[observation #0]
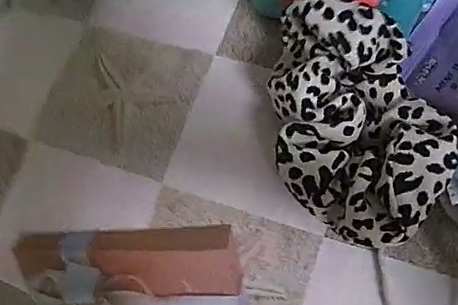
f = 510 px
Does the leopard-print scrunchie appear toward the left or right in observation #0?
right
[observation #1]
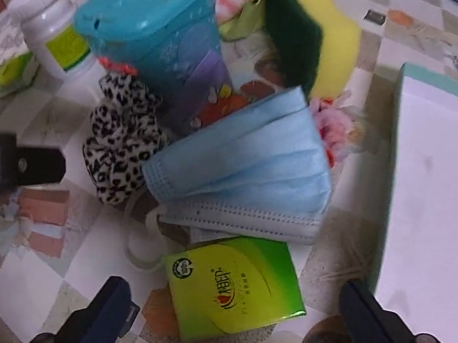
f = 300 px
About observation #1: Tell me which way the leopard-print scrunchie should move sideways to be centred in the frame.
right
